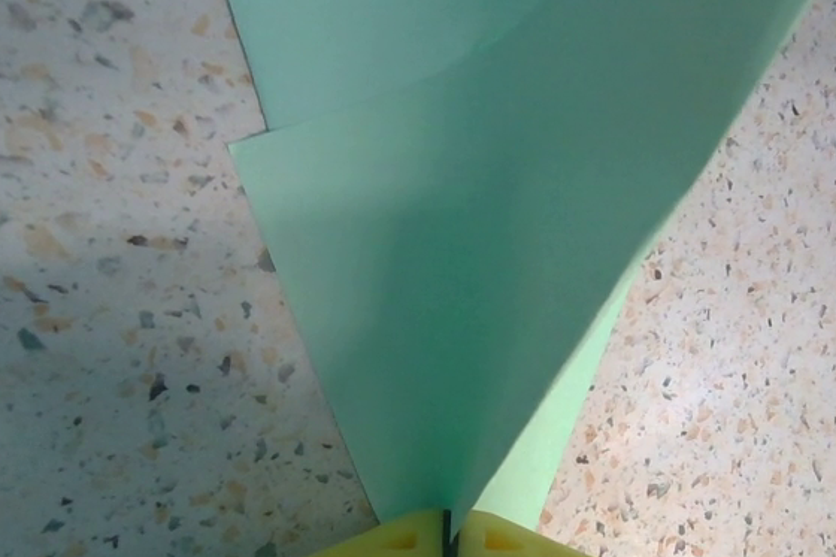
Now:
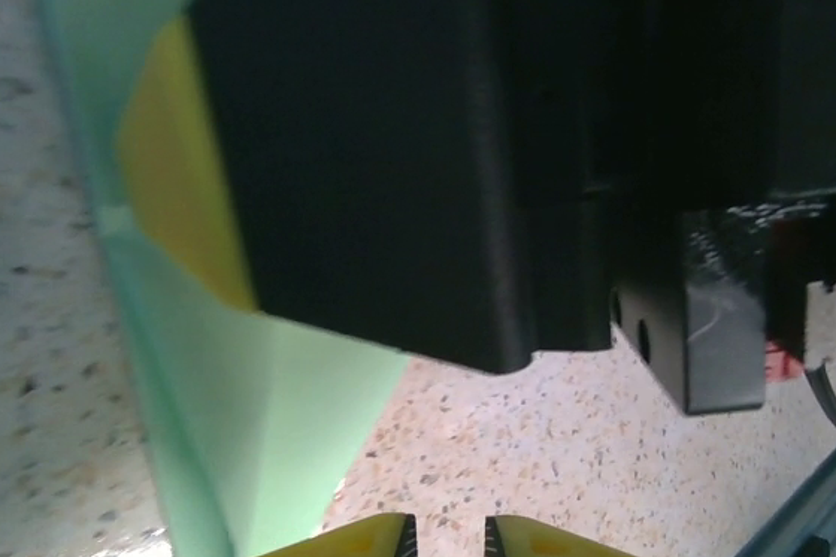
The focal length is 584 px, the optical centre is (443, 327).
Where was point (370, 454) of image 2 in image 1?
[581, 459]
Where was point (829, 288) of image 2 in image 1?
out of view
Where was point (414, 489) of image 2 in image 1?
[640, 503]
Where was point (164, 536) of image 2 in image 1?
out of view
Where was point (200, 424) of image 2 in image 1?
[367, 428]
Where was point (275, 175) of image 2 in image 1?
moved
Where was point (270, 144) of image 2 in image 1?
moved
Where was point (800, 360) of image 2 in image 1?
moved
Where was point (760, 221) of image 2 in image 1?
out of view
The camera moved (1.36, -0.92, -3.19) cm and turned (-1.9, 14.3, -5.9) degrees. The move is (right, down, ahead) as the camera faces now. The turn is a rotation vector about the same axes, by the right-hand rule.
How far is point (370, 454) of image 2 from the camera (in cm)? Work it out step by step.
Same point in image 1: (581, 459)
Lens distortion: small
With the camera's turn undone = (581, 459) rotated by (1.9, -14.3, 5.9) degrees = (420, 441)
Shift in x = 420 - 370 = 50 px
Pixels from centre = 420 - 443 = -23 px
Depth = (focal length * move right - pixels from centre * move ahead) / shift = (584 * 1.36 - (-23) * (-3.19)) / 50 = (794.24 - 73.37) / 50 = 720.87 / 50 = 14.4 cm
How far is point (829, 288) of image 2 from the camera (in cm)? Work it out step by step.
Same point in image 1: out of view, so can't triangulate
Estimated depth ~ 5.6 cm
